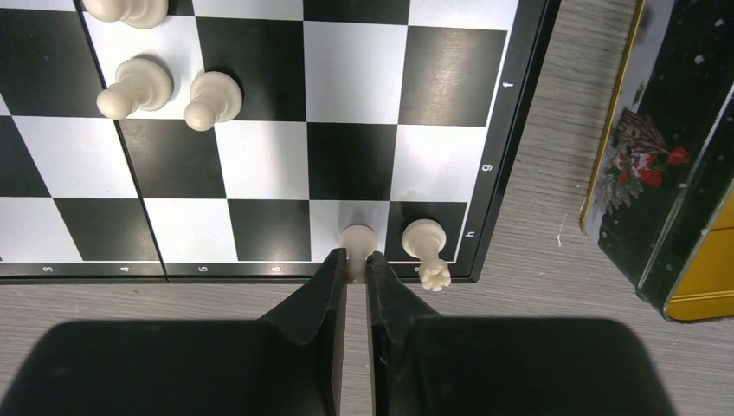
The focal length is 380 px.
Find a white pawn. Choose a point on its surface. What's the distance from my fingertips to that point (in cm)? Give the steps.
Where the fingertips would meet: at (354, 258), depth: about 14.9 cm
White pawn: at (141, 90), depth: about 10.7 cm
Forward = object depth - fingertip depth = 10.7 - 14.9 = -4.2 cm
Right of the fingertips: about -6.1 cm
Down from the fingertips: about -5.3 cm
Distance = sqrt(forward^2 + right^2 + down^2) = sqrt((-4.2)^2 + (-6.1)^2 + (-5.3)^2) = 9.1 cm
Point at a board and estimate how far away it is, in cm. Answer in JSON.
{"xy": [370, 138], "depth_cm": 13.3}
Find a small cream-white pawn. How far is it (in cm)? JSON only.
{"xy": [215, 106], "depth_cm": 10.8}
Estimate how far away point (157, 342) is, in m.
0.032
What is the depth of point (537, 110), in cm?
14.8
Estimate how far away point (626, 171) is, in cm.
14.4
